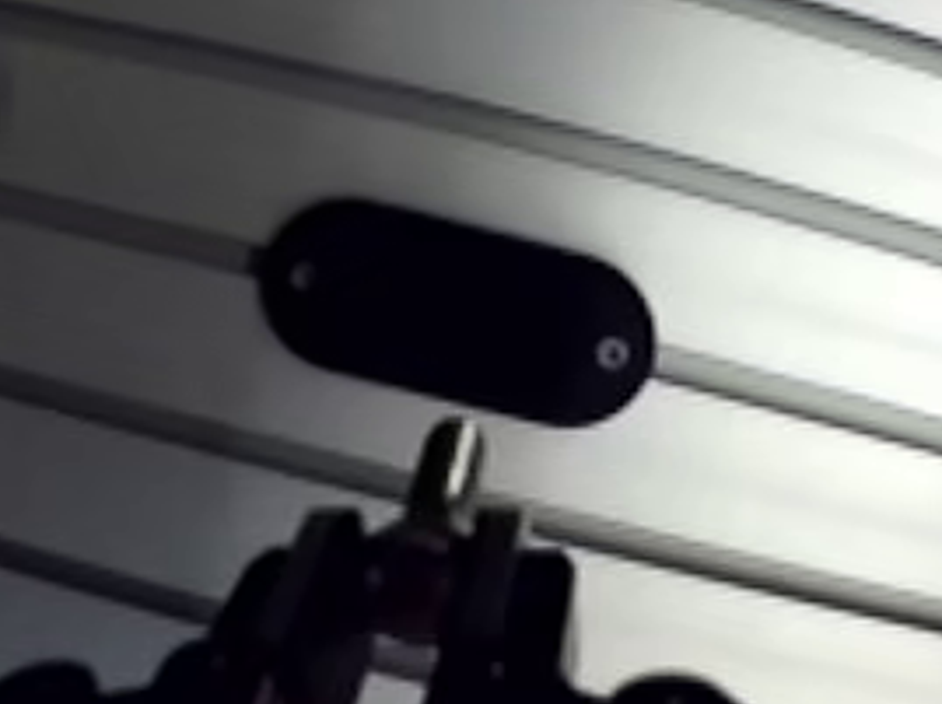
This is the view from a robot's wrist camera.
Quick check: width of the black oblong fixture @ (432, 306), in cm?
about 4.3 centimeters
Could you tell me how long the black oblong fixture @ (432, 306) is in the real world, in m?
about 0.105 meters
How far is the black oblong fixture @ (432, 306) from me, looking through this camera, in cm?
about 33.8 centimeters
